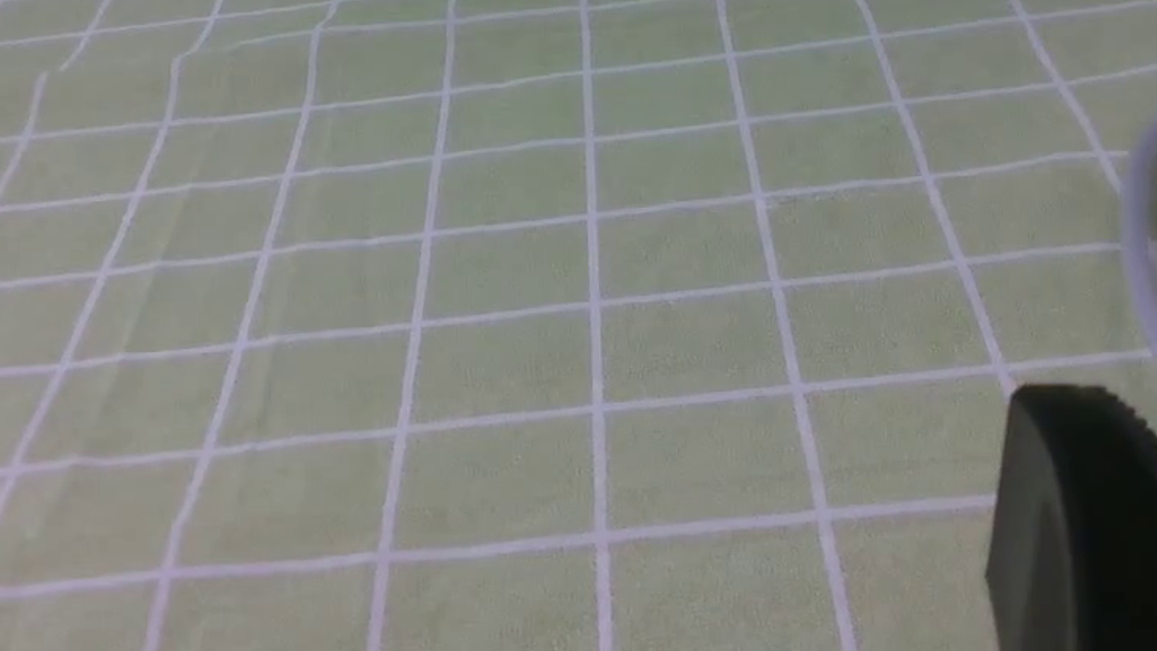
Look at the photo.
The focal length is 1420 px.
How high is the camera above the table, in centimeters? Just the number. 24.0
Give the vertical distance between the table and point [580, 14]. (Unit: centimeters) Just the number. 0.0
